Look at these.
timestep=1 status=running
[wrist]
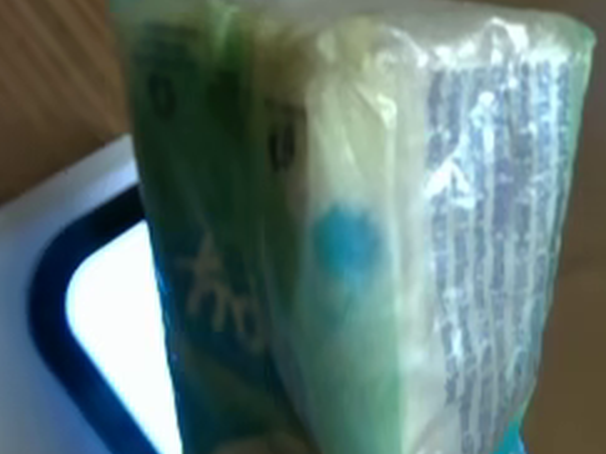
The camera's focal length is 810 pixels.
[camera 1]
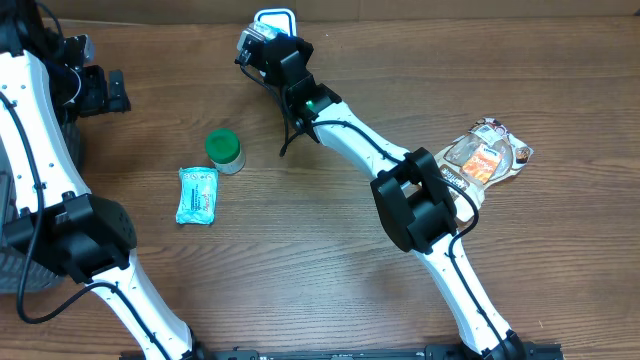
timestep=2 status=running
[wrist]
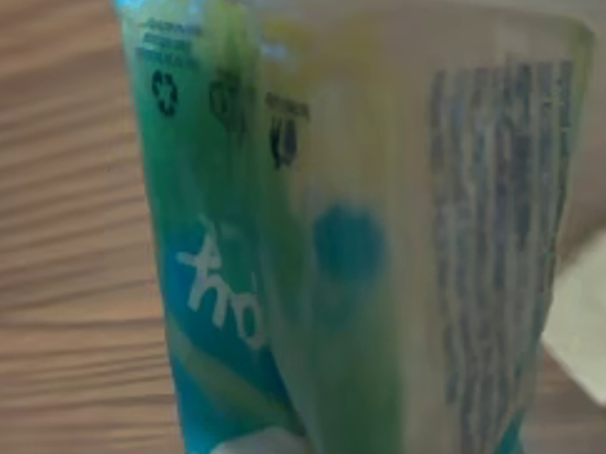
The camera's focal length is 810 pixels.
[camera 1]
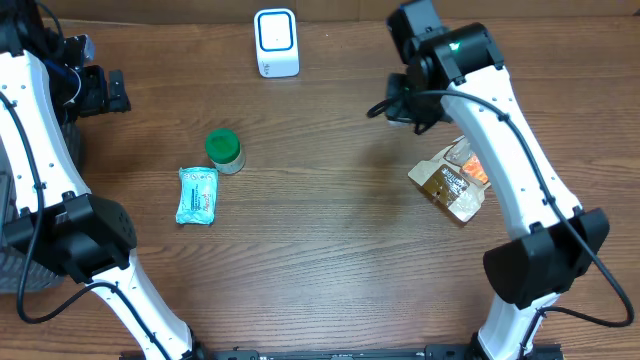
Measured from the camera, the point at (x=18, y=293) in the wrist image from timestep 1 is 12.4 cm away.
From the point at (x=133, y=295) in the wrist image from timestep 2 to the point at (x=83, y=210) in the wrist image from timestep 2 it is 3.6 cm.
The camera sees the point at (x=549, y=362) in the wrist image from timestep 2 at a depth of 29.2 cm.
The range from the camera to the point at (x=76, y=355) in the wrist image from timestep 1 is 12.7 cm.
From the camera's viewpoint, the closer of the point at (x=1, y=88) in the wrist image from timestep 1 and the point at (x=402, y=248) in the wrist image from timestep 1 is the point at (x=402, y=248) in the wrist image from timestep 1.
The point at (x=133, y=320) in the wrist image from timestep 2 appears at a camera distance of 31.5 cm.
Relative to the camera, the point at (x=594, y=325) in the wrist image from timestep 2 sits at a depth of 27.9 cm.
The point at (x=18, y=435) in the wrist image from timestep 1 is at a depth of 12.5 cm.
